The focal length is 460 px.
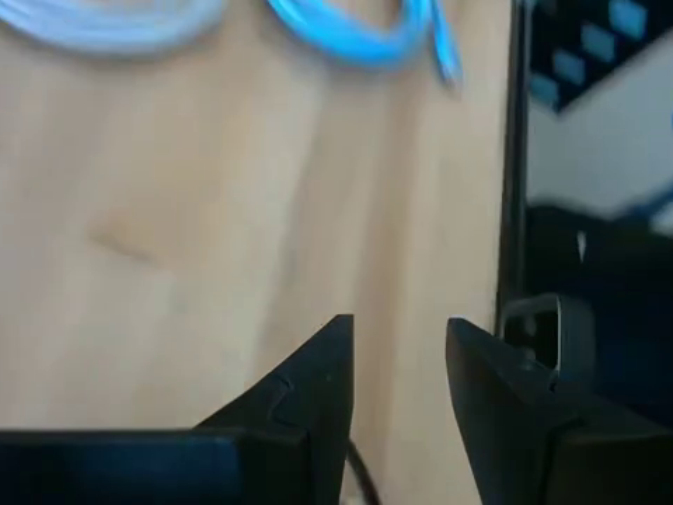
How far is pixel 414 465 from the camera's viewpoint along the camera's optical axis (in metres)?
0.23

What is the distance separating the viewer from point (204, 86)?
0.26 meters

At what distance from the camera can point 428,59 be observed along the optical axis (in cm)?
32.0

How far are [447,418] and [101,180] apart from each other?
215 millimetres

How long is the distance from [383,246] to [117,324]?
14.2 cm

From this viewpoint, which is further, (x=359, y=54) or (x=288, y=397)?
(x=359, y=54)

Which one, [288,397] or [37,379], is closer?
[288,397]

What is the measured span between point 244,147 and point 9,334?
138mm

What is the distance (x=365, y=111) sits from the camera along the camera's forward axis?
28.8 cm

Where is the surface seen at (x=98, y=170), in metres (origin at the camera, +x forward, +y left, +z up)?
(0.224, 0.114, 0.039)

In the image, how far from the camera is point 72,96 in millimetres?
230

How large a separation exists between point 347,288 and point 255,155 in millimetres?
89

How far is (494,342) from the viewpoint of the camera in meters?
0.09

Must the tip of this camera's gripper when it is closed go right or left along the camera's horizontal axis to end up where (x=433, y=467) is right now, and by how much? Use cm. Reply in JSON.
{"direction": "right", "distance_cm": 3.5}

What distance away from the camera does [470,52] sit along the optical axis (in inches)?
13.32

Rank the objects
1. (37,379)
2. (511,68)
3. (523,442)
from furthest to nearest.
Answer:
(511,68) → (37,379) → (523,442)

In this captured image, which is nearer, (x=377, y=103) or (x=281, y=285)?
(x=281, y=285)

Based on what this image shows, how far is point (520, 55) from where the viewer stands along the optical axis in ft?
1.17

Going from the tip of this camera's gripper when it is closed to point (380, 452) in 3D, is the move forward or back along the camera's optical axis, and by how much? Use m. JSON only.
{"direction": "forward", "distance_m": 0.119}

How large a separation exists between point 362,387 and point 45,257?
16.0 cm

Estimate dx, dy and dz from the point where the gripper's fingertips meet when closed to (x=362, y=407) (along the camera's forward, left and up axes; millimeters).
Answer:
(123, 2, -59)

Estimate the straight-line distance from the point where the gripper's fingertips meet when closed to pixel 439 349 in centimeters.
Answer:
15.6

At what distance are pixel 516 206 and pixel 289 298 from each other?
0.17m

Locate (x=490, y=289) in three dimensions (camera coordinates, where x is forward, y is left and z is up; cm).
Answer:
(27.9, -9.6, -2.3)

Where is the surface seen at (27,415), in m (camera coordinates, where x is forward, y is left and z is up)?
(0.187, 0.124, -0.066)

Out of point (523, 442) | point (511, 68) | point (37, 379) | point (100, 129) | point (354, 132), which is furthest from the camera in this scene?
point (511, 68)

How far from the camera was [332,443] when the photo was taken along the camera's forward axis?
3.04 inches
